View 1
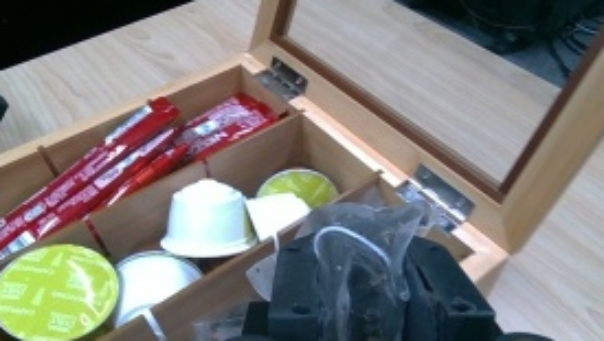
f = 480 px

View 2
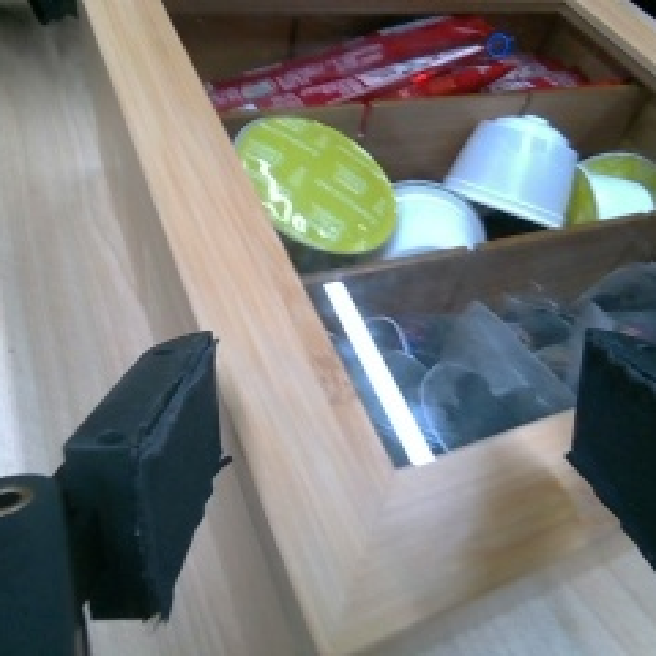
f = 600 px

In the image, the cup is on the right.
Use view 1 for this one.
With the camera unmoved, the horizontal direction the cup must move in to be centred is right.
